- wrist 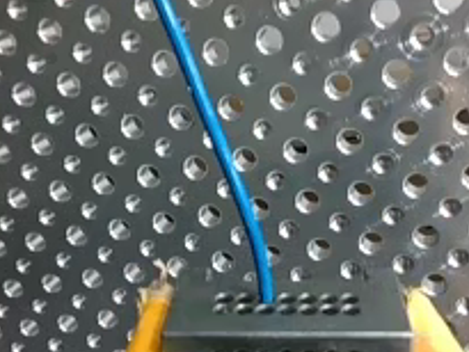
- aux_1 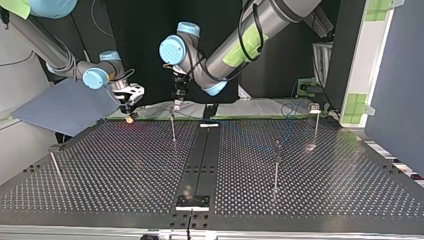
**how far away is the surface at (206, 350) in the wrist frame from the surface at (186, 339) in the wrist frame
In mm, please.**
About 4 mm

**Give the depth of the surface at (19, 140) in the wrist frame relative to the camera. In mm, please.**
About 281 mm

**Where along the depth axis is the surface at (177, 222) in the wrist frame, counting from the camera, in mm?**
About 273 mm

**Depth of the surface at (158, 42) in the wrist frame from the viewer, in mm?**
About 250 mm

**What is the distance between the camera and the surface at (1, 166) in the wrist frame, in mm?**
About 287 mm

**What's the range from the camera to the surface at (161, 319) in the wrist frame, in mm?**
About 124 mm

